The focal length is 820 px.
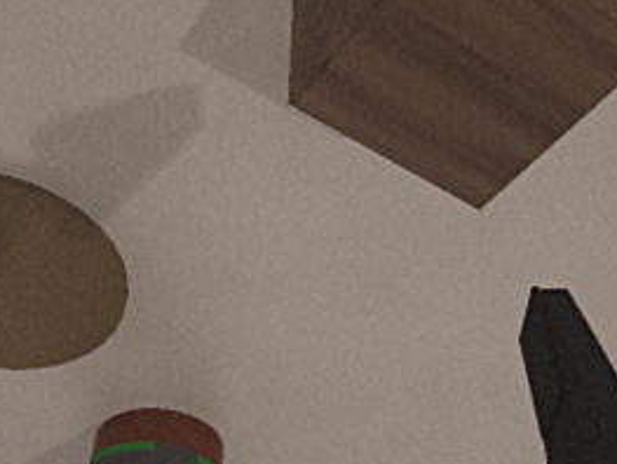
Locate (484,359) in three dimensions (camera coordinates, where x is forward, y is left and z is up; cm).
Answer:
(32.3, -6.6, -4.7)

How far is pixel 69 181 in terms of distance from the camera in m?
0.263

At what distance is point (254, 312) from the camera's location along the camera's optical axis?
30.6 centimetres

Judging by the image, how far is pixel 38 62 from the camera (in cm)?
23.1

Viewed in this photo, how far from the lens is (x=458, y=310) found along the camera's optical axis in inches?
11.97

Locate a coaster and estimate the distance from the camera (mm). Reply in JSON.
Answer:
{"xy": [10, 251], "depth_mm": 279}

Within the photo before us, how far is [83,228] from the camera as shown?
0.271 meters

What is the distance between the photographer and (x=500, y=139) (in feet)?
0.593

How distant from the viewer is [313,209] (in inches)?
10.64

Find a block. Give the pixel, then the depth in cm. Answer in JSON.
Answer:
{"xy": [458, 24], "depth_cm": 16.0}

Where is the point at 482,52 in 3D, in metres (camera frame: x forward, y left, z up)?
(0.165, -0.035, 0.036)

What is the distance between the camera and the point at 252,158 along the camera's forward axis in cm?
25.5
